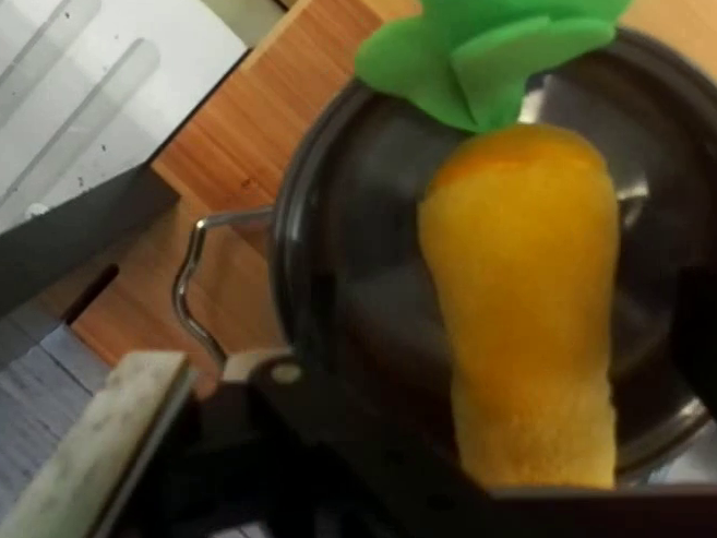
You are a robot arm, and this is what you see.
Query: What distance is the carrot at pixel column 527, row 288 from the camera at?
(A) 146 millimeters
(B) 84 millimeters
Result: A
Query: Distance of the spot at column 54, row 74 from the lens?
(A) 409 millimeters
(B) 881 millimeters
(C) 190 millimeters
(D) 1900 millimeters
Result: C
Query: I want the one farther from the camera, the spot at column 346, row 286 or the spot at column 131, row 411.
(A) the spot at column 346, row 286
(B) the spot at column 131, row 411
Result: A
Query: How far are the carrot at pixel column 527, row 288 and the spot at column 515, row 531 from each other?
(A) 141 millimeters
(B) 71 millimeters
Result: B
